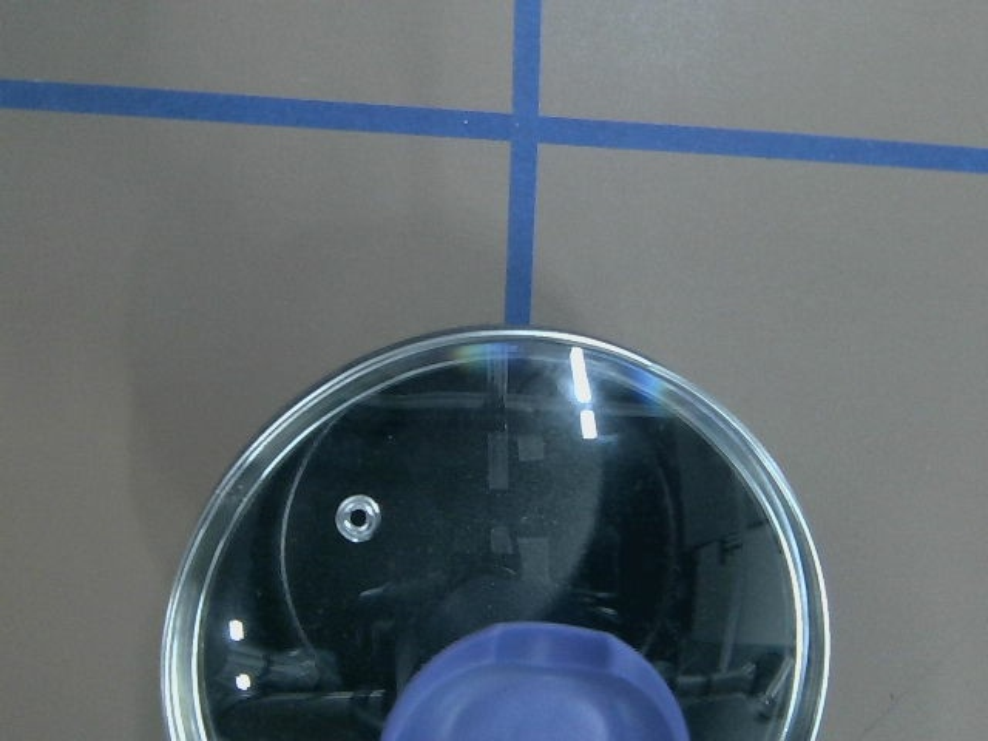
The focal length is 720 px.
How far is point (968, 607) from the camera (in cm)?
30.0
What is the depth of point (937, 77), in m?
0.282
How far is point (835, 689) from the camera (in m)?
0.297
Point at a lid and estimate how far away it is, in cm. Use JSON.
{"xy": [368, 500], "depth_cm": 24.2}
